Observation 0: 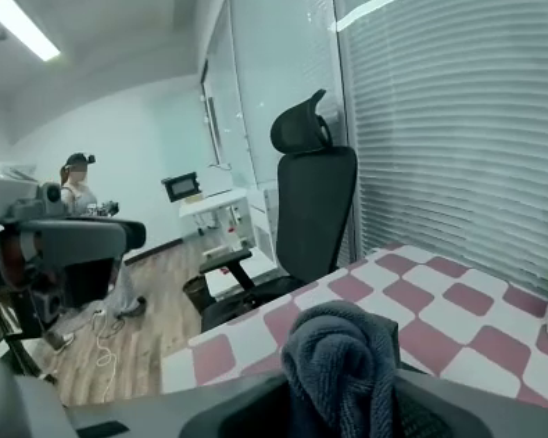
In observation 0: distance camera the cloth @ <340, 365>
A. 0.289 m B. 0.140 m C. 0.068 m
C.

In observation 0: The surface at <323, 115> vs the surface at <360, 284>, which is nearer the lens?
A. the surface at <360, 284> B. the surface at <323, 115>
A.

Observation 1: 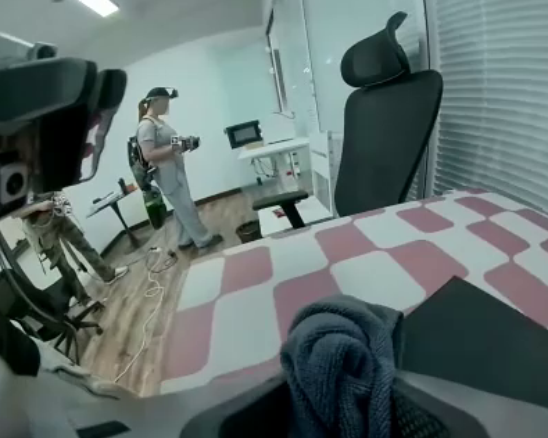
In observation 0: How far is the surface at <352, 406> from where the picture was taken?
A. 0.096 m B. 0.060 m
B.

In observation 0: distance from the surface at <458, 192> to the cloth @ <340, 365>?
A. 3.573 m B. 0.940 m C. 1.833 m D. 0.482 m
D.

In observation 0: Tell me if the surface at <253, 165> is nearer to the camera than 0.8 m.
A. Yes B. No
B.

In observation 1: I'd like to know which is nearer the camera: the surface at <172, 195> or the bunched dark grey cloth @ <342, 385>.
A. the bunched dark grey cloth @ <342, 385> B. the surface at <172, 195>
A.

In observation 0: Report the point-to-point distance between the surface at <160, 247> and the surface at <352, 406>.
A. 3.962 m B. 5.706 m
A.

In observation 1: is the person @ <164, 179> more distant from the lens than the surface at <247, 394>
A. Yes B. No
A.

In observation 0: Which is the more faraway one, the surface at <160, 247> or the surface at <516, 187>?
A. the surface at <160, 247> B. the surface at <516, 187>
A.

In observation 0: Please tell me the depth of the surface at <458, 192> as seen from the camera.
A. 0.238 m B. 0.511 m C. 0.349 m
C.

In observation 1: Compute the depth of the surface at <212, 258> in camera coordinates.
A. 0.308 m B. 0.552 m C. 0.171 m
A.

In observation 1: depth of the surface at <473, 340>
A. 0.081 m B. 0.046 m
A.

